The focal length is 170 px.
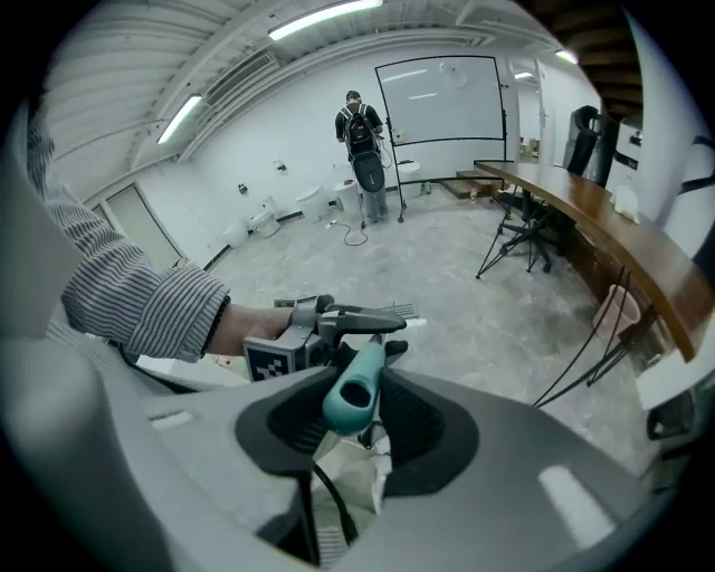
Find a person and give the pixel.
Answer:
(363,140)

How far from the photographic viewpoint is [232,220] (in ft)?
11.507

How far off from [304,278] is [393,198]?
6.786 feet

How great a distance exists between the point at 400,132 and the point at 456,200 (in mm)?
1236

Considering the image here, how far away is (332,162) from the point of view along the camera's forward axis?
275.7cm

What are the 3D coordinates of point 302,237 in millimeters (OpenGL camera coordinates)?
(-868, 716, -2472)

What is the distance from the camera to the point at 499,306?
2.789 ft

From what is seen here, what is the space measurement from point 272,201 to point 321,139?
5.144 ft

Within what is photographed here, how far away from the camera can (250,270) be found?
2210 mm

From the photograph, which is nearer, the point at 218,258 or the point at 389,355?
the point at 389,355

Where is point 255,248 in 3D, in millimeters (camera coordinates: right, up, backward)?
(-1947, 667, -2857)

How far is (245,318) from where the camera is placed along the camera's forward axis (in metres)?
0.181

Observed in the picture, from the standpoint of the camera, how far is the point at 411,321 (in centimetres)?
98.0

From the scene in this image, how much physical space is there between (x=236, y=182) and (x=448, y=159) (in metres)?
4.434

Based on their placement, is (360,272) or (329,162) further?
(329,162)

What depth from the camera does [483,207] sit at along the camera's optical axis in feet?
5.713

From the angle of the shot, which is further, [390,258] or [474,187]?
[474,187]

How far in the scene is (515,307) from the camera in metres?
0.805
